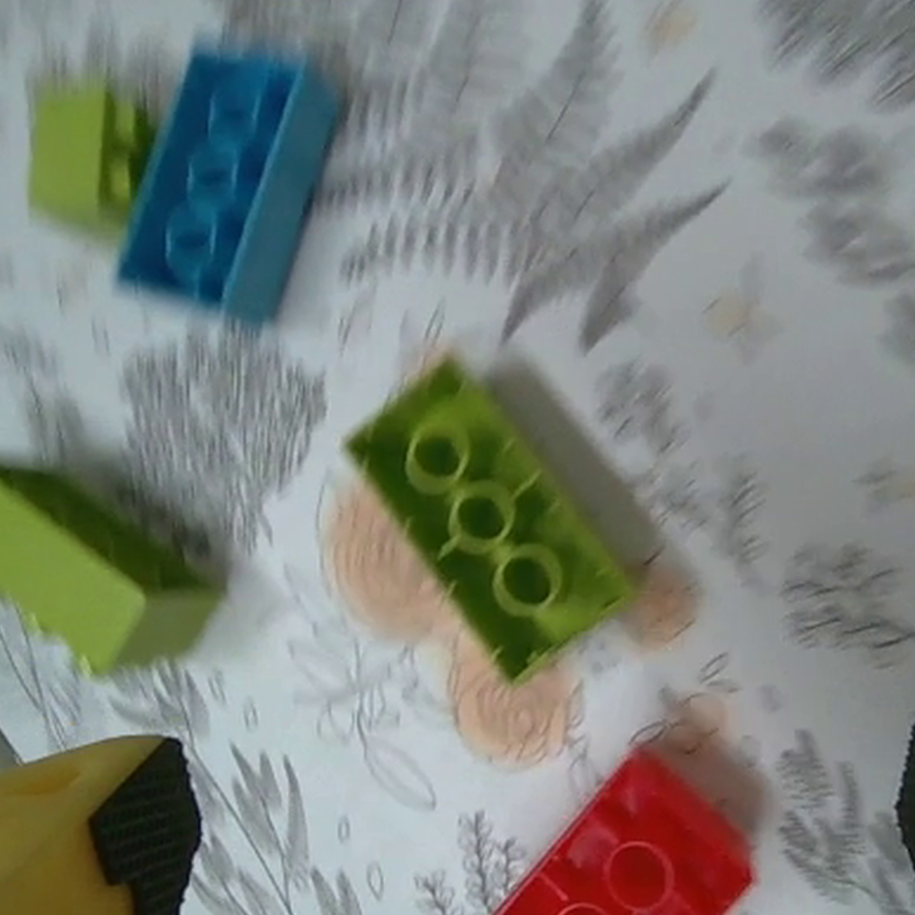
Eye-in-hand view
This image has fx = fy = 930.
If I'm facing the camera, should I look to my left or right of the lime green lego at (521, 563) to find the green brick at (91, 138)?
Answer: Right.
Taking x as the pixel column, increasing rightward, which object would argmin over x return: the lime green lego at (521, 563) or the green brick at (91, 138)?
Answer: The green brick.
